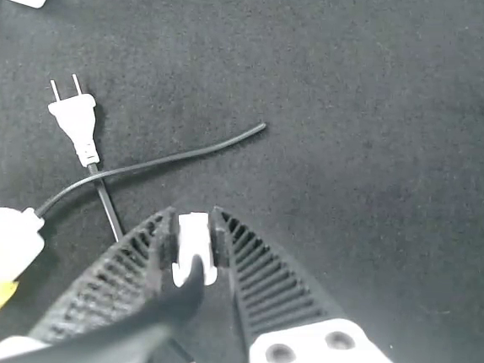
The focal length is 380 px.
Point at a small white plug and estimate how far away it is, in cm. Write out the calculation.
Location: (72, 111)
Endpoints: (62, 128), (93, 110)
Apparent size = √((93 − 62)² + (128 − 110)²) = 36 px
Actual size ≈ 2.1 cm
Depth = focal length × actual size / apparent size = 380 × 2.1 / 36 = 22.2 cm
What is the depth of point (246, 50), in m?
0.22
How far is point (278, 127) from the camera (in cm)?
21.0
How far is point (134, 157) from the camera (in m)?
0.21
